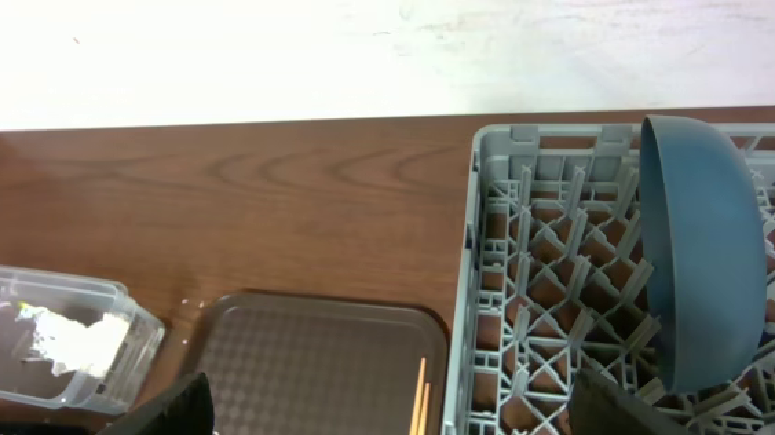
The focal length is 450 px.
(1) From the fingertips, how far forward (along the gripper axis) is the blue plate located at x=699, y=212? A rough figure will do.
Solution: 16 cm
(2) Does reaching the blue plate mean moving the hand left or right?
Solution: Right
